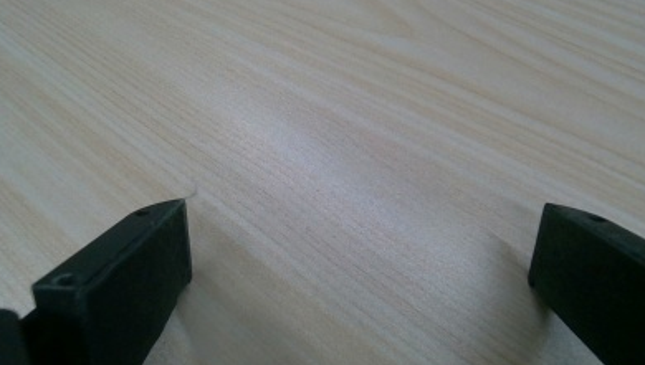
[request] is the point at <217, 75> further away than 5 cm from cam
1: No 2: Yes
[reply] 2: Yes
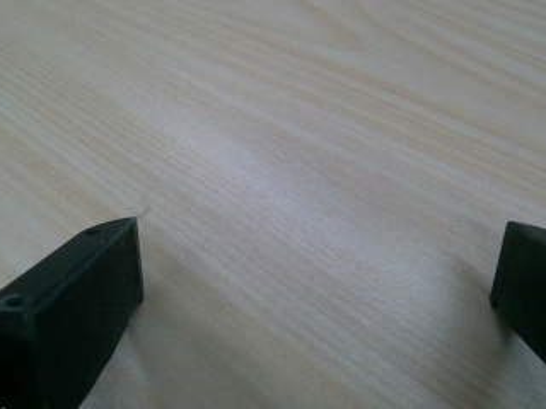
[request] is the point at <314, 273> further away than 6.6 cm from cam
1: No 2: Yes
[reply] 2: Yes
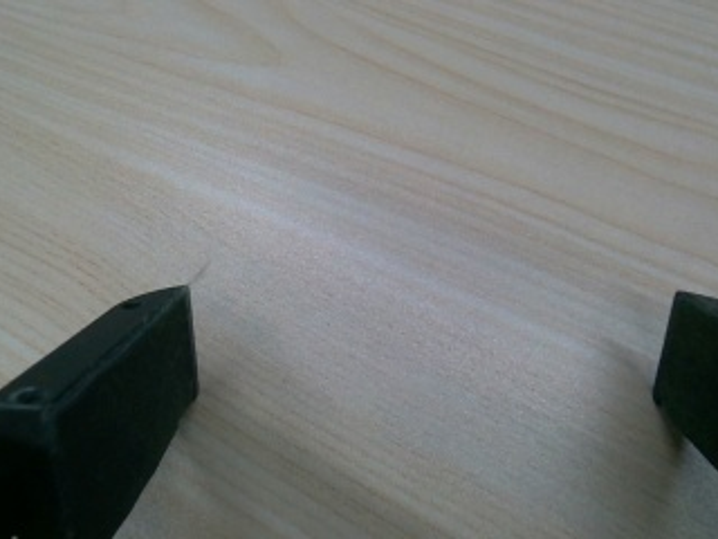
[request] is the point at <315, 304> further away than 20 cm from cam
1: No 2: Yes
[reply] 1: No
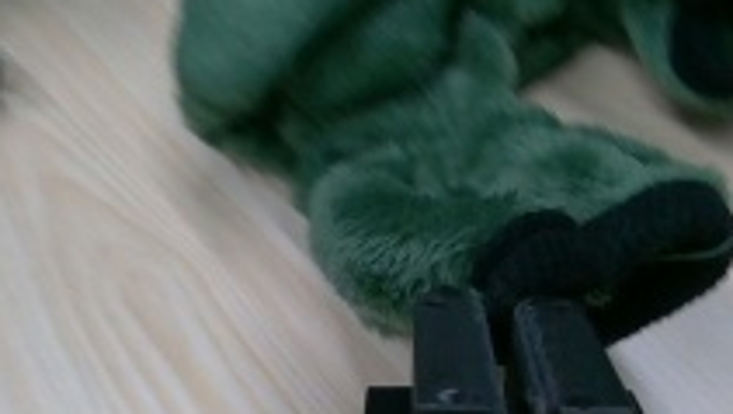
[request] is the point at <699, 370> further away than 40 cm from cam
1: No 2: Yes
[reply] 1: No
